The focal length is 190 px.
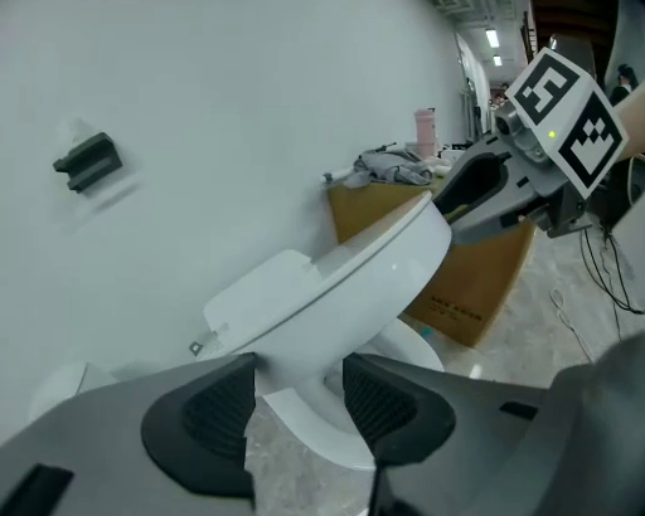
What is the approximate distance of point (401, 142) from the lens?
122.5 cm

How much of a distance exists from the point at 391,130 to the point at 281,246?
106.6cm

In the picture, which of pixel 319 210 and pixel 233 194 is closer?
pixel 233 194

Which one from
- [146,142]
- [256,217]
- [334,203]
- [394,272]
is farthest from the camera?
[334,203]

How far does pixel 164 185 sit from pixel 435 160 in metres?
1.01

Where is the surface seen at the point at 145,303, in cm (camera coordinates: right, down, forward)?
(-63.5, 16.6, 50.4)

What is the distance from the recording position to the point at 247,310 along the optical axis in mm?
512

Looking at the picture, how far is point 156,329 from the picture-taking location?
54.9 centimetres

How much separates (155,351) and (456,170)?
40.92 inches

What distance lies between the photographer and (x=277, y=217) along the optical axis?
78.2 centimetres

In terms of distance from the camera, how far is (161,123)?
1.285 feet

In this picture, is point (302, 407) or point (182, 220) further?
point (182, 220)

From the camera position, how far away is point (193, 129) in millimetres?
463

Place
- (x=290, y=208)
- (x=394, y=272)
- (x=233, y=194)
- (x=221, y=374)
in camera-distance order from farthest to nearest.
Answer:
1. (x=290, y=208)
2. (x=233, y=194)
3. (x=394, y=272)
4. (x=221, y=374)

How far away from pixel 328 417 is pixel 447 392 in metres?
0.35

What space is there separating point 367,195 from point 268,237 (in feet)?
1.45

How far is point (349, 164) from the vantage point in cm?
96.0

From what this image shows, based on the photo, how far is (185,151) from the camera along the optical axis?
18.64 inches

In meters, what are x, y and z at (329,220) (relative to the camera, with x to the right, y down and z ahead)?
(0.038, -0.196, 0.992)

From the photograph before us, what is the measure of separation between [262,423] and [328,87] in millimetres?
1541

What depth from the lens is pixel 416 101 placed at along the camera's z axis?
124.5 centimetres

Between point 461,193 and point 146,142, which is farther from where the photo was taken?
point 146,142

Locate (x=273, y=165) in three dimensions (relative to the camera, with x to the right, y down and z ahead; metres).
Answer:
(-0.187, -0.372, 0.697)
